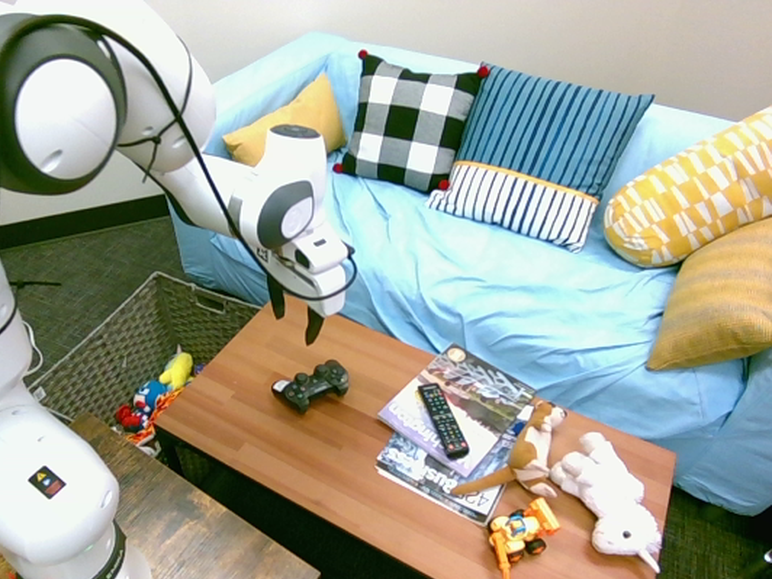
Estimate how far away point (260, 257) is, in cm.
98.5
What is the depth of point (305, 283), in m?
0.91
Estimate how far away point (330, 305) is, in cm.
88.5
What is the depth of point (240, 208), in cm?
74.5
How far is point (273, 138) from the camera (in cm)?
77.0
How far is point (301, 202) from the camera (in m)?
0.76
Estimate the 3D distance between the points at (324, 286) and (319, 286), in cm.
0.7
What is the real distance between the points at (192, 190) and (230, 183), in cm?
5.3
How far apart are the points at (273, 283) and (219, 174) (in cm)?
27.1
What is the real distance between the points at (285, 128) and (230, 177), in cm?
10.6
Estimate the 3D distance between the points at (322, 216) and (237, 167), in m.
0.15
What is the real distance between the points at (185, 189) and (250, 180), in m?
0.09
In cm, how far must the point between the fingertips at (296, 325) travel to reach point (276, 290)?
7.1
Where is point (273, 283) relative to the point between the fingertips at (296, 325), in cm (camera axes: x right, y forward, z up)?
-3.9, -2.4, 7.1
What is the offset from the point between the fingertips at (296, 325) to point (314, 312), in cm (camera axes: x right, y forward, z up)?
2.9, -9.1, 1.7
